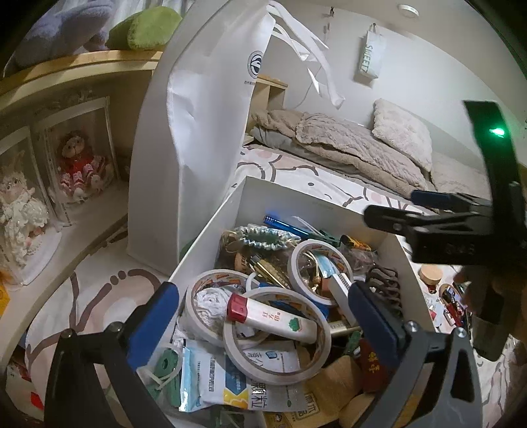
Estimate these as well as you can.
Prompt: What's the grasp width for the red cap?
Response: About 16 mm.

